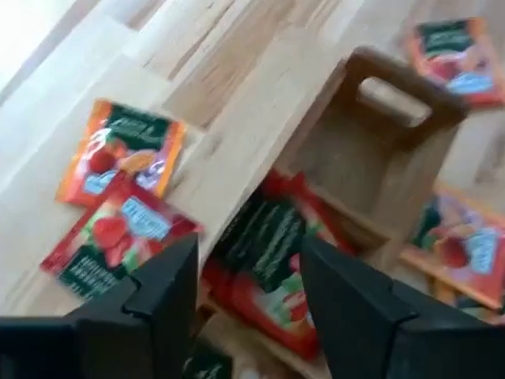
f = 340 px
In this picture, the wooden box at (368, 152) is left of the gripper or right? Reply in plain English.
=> In this image, the wooden box at (368, 152) sits on the gripper's right.
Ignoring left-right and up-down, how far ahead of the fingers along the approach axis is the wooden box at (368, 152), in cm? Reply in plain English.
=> Only counting the approach direction, the wooden box at (368, 152) is forward of the fingertip plane by 12.3 cm.
